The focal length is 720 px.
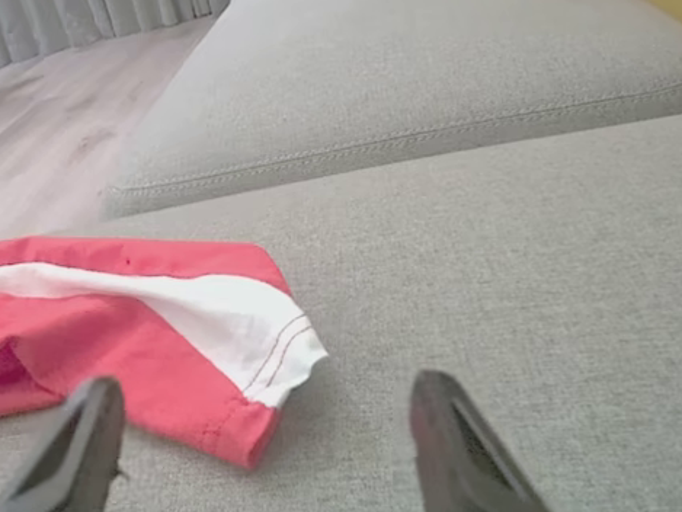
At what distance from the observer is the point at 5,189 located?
1.81 metres

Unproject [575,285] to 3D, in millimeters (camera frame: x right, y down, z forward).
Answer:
(83, 11, 268)

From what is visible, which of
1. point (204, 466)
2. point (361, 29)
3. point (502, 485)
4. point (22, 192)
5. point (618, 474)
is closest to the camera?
point (502, 485)

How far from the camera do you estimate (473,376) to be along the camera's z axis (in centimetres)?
23.2

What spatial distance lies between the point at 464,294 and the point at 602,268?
0.05 metres

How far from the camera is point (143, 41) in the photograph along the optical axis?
3358 millimetres

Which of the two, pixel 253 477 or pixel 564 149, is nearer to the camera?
pixel 253 477

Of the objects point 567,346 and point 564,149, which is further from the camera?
point 564,149

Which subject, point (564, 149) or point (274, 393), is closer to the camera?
point (274, 393)

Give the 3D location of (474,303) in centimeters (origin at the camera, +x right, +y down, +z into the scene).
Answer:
(4.8, 1.8, 26.7)

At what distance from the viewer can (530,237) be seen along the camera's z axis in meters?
0.31

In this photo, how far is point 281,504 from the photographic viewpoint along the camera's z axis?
0.20 m

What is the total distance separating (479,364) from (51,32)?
12.895 ft

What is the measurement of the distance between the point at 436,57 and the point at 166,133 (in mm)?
251

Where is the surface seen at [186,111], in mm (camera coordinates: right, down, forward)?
(-150, -140, 703)

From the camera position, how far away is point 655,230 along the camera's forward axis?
0.969 ft

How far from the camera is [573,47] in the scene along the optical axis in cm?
63.2

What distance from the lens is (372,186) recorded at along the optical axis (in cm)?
39.9

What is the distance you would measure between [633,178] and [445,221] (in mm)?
89

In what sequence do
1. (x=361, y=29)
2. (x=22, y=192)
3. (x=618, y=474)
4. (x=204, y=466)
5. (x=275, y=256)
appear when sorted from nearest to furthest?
(x=618, y=474)
(x=204, y=466)
(x=275, y=256)
(x=361, y=29)
(x=22, y=192)

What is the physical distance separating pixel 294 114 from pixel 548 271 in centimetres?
39.4

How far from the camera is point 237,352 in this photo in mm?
225

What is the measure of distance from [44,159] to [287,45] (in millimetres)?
1420
